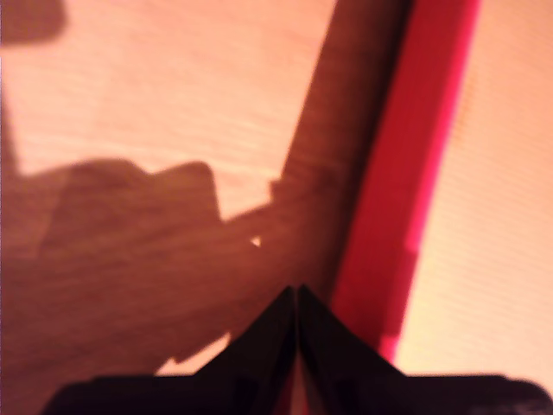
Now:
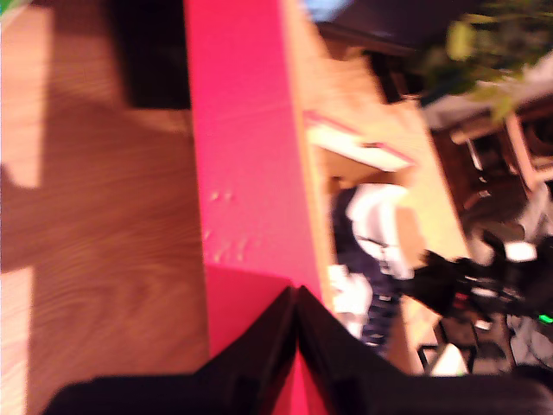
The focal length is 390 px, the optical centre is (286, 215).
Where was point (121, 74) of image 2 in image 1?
out of view
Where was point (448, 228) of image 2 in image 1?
out of view
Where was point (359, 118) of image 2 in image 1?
out of view
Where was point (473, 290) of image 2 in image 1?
out of view
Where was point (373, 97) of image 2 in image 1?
out of view
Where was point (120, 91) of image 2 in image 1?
out of view
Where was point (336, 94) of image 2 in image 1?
out of view
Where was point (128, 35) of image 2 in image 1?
out of view
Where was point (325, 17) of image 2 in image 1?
out of view
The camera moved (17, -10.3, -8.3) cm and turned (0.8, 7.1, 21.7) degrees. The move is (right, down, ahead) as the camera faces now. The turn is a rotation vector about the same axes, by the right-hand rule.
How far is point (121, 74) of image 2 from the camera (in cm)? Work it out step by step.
Match in image 1: out of view, so can't triangulate
Depth by eye ≈ 35.5 cm
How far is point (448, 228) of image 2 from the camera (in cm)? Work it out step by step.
Match in image 1: out of view, so can't triangulate
Depth by eye ≈ 77.2 cm
